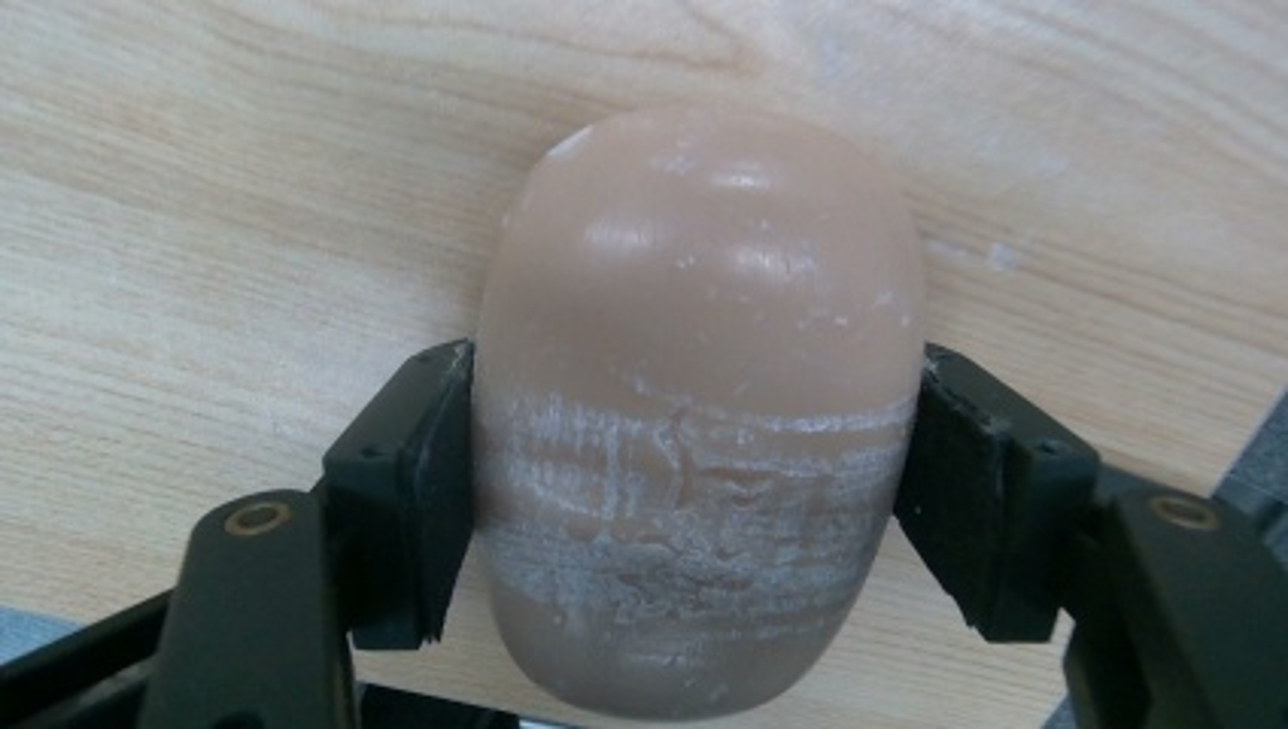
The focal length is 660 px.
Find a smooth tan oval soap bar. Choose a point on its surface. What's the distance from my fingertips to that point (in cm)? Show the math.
Where the fingertips would meet: pixel (695, 402), depth ≈ 11.2 cm
Smooth tan oval soap bar: pixel (700, 366), depth ≈ 7.0 cm
Ahead = object depth − fingertip depth = 7.0 − 11.2 = -4.2 cm
Right of the fingertips ≈ -0.3 cm
Down from the fingertips ≈ -0.6 cm
Straight-line distance = √(ahead² + right² + down²) = √((-4.2)² + (-0.3)² + (-0.6)²) = 4.3 cm
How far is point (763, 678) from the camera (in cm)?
8.1
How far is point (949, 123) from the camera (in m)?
0.091
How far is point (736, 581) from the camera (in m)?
0.077
